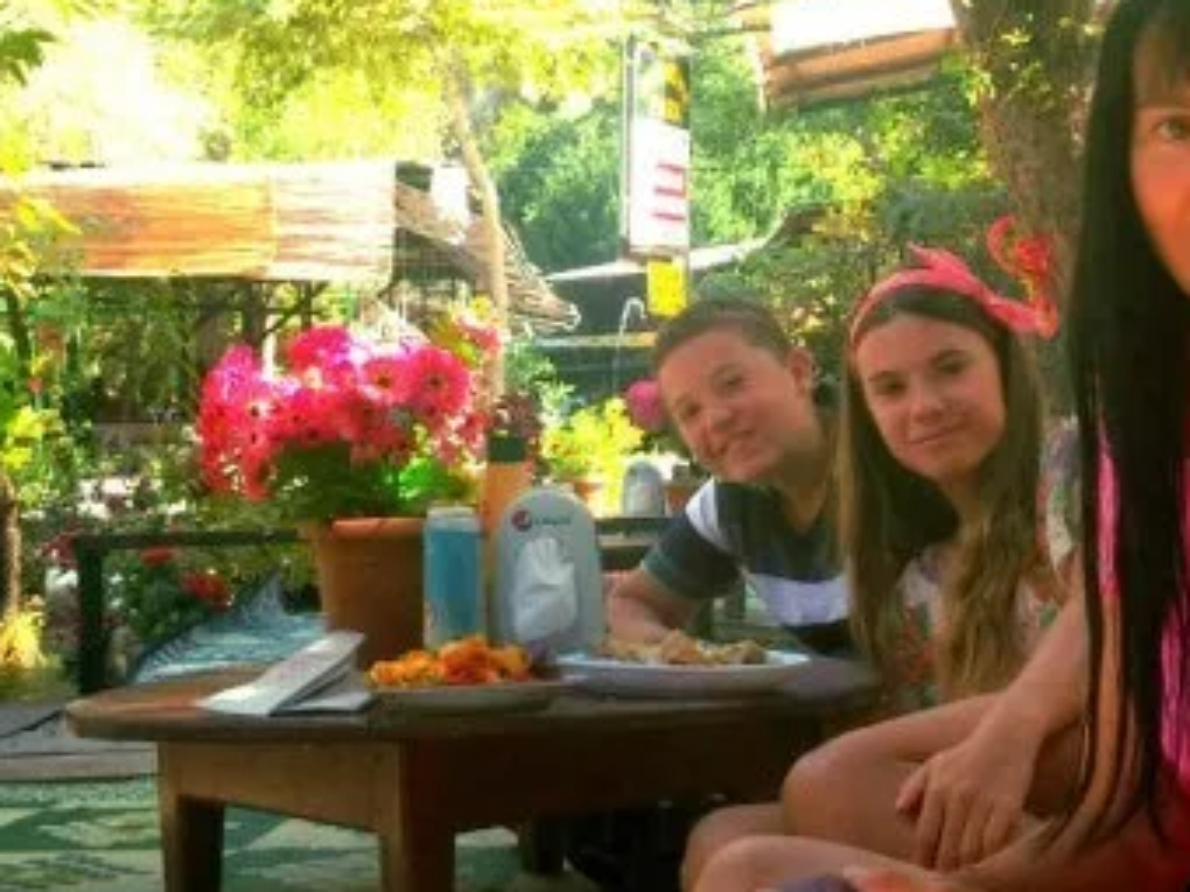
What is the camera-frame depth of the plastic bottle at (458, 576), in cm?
435.5
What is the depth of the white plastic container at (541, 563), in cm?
441.8
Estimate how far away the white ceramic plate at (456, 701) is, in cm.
391.6
